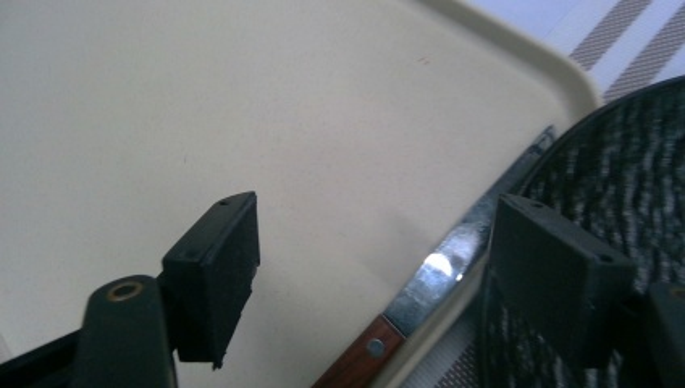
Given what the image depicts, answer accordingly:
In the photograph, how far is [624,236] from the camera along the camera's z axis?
122 mm

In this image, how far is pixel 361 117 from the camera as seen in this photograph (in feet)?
0.553

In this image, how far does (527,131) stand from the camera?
154 mm

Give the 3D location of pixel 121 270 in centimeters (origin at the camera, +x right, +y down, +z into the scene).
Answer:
(-10.1, 3.6, 16.0)

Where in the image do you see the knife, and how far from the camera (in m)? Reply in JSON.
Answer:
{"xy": [440, 280], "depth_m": 0.136}

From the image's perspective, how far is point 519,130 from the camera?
0.155 meters

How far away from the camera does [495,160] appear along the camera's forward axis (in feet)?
0.501

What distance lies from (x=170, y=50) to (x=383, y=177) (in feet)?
0.470

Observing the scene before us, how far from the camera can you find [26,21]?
22.2cm

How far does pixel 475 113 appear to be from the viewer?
0.160 metres

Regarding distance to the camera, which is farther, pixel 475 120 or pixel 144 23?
pixel 144 23

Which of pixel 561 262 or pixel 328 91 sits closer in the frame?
pixel 561 262

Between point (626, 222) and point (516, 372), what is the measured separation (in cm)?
6.6

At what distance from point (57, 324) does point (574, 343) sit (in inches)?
7.72

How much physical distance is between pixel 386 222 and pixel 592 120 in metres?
0.086

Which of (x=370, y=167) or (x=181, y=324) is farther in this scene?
(x=370, y=167)

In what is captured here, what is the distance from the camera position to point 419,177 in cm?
15.5

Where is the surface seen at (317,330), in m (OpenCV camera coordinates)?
(-0.010, 0.055, 0.142)
